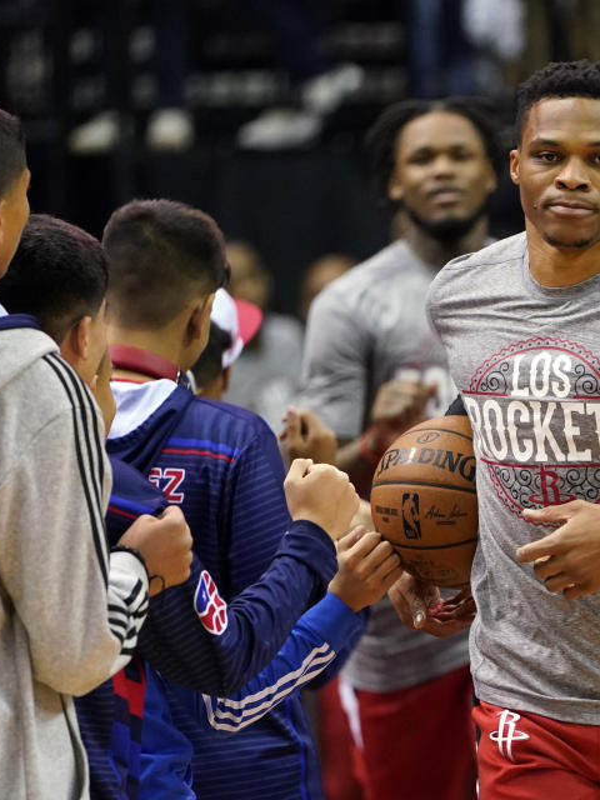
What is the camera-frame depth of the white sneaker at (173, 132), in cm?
2001.6
